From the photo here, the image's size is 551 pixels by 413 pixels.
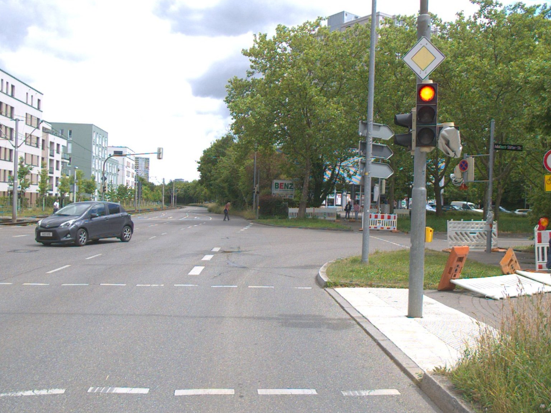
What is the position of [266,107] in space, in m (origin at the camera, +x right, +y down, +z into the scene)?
(-0.66, -7.21, 44.24)

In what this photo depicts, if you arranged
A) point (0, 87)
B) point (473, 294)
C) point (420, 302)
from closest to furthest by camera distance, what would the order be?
point (420, 302) < point (473, 294) < point (0, 87)

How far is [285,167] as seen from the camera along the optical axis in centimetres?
5308

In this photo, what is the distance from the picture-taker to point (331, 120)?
42260 millimetres

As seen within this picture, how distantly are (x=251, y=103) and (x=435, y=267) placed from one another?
2926 centimetres

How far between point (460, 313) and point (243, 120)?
116 feet

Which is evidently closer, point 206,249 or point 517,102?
point 206,249

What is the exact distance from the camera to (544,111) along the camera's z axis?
1646 cm

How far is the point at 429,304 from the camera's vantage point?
30.1 ft

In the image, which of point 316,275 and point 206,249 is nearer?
point 316,275

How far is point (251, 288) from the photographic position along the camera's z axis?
10791mm

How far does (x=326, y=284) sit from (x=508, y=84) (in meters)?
25.4

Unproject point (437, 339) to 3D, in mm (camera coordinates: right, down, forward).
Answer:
(1851, 1450, 6696)

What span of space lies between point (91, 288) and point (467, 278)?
7354 millimetres

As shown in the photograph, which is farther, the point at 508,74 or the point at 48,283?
the point at 508,74

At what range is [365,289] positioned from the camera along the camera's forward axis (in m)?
10.7

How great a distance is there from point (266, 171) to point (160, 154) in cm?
1187

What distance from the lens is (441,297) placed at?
10.1m

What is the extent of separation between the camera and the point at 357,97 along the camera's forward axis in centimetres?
4406

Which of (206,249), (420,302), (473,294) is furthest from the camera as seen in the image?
(206,249)

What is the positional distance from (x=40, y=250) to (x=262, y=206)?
35957 mm

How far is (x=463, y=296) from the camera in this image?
33.9 feet

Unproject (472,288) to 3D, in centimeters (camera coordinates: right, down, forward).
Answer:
(350, 139, 1044)
